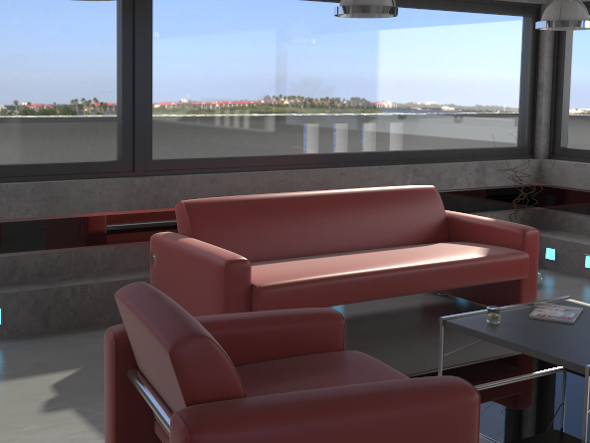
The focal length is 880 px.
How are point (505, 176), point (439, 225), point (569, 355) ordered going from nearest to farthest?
1. point (569, 355)
2. point (439, 225)
3. point (505, 176)

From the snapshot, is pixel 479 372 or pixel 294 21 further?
pixel 294 21

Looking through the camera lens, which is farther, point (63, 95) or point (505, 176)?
point (505, 176)

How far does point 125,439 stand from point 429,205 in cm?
385

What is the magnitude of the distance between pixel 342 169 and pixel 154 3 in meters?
2.10

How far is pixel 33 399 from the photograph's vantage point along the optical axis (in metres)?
4.60

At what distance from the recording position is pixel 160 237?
5.71m

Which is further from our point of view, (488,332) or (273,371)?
(488,332)

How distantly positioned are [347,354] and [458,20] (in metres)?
5.06

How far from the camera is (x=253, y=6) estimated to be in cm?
686

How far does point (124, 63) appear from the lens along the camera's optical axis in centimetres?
628

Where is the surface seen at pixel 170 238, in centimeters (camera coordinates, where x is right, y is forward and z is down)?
(-80, 562, 11)

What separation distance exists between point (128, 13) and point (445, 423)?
4.29 metres

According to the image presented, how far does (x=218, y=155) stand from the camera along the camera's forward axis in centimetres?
688

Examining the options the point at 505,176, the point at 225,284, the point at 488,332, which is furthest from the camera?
the point at 505,176

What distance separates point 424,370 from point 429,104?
3.40m

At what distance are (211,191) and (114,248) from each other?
2.86ft

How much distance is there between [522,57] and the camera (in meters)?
8.60

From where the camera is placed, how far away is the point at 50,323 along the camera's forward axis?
19.1ft

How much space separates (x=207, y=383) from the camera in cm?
278

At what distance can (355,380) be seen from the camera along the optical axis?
11.4ft

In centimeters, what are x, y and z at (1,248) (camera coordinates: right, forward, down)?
(-198, 587, 18)

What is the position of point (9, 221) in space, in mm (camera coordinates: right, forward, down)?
(-1928, 5880, 1)
